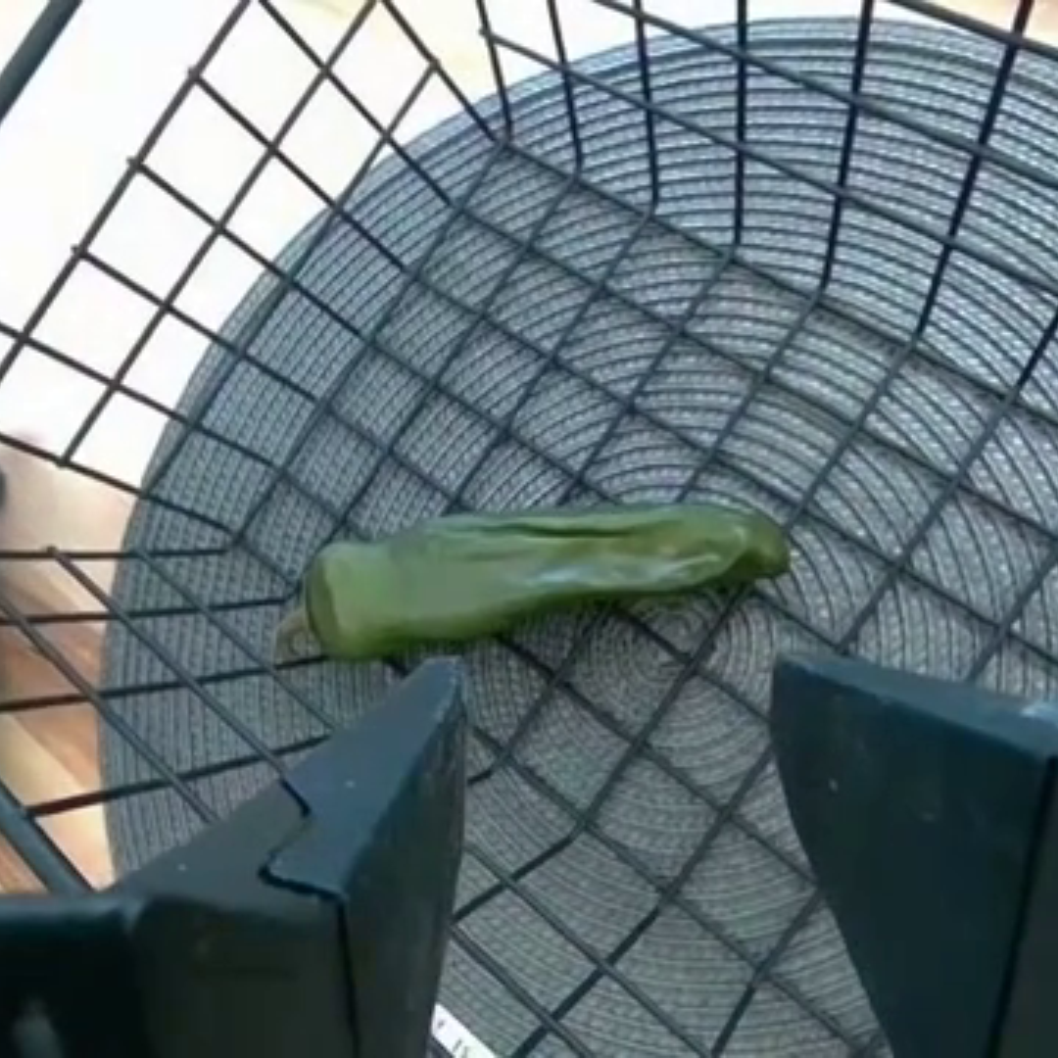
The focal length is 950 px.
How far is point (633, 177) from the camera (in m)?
0.29
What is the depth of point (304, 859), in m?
0.06
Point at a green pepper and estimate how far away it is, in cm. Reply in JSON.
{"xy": [468, 574], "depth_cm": 24.9}
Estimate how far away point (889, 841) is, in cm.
7.9
